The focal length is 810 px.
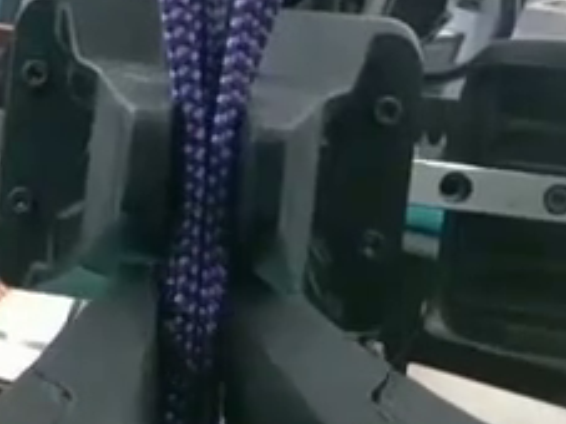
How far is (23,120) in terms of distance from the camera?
14.2 centimetres

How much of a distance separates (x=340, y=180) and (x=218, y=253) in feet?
0.17

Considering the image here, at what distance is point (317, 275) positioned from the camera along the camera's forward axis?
0.15 metres

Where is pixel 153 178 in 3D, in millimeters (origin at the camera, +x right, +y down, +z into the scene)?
(-15, -4, 89)

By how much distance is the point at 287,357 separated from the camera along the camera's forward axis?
0.08m

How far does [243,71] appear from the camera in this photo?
0.10 metres

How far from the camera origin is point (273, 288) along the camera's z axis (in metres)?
0.10

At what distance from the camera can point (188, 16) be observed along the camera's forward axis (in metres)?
0.10

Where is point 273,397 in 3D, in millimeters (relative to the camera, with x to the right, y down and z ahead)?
(-1, 18, 83)

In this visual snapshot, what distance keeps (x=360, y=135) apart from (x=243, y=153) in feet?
0.17

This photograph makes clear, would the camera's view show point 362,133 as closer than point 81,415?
No

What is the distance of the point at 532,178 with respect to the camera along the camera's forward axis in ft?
0.58

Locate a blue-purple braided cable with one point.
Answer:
(220,1)

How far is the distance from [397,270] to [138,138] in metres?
0.08

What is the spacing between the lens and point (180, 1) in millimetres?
95

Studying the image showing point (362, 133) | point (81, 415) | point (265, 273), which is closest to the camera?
point (81, 415)
